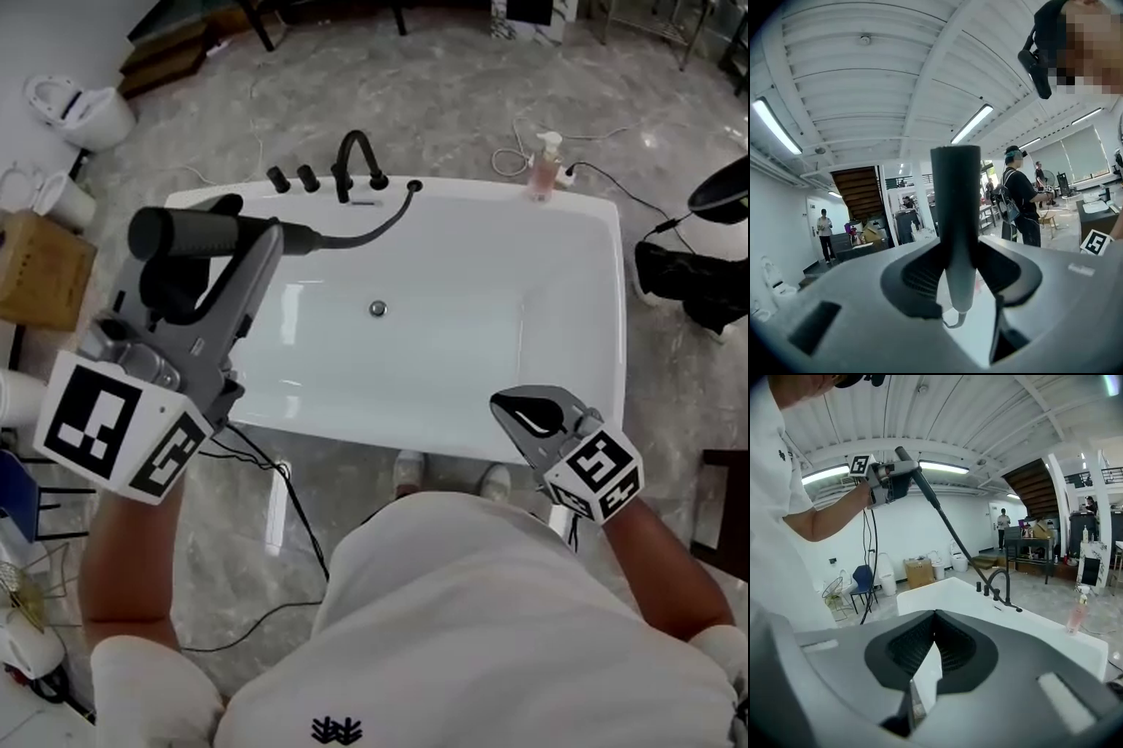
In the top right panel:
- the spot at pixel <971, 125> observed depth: 1794 mm.
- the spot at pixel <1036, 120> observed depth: 2082 mm.
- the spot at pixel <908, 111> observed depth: 1574 mm.
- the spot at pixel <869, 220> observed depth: 3104 mm.
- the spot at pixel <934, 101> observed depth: 1524 mm.
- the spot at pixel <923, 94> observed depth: 1213 mm.
